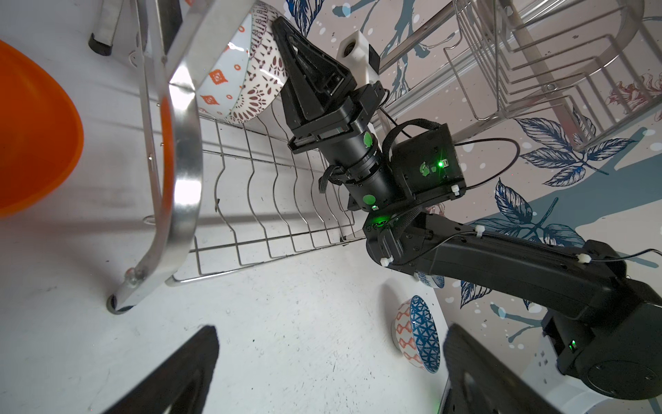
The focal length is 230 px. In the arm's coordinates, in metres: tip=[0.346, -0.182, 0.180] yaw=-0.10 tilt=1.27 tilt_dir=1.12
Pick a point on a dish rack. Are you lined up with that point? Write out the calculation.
Dish rack: pixel (307, 225)
Where the gripper would land if lowered vertically: (169, 365)
Gap right in the picture ≈ 0.131 m
Gap up in the picture ≈ 0.178 m
Picture right, in the arm's axes = (cos(yaw), sin(yaw)) = (cos(-0.10), sin(-0.10)) = (0.995, -0.100)
Picture up, in the arm's axes = (-sin(yaw), cos(yaw)) = (0.100, 0.995)
Move = gap right * picture right + gap up * picture up = 0.131 * (0.995, -0.100) + 0.178 * (0.100, 0.995) = (0.148, 0.164) m
Goal = tip + move = (0.346, -0.182) + (0.148, 0.164) = (0.494, -0.018) m
Length of the move = sqrt(0.148^2 + 0.164^2) = 0.221 m
Lined up (within 0.02 m)? 0.221 >= 0.02, so no
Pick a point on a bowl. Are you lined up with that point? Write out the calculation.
Bowl: pixel (405, 329)
Where the gripper would land if lowered vertically: (169, 365)
Gap right in the picture ≈ 0.336 m
Gap up in the picture ≈ 0.059 m
Picture right, in the arm's axes = (cos(yaw), sin(yaw)) = (cos(-0.10), sin(-0.10)) = (0.995, -0.100)
Picture up, in the arm's axes = (-sin(yaw), cos(yaw)) = (0.100, 0.995)
Move = gap right * picture right + gap up * picture up = 0.336 * (0.995, -0.100) + 0.059 * (0.100, 0.995) = (0.340, 0.025) m
Goal = tip + move = (0.346, -0.182) + (0.340, 0.025) = (0.686, -0.157) m
Length of the move = sqrt(0.340^2 + 0.025^2) = 0.341 m
Lined up (within 0.02 m)? 0.341 >= 0.02, so no
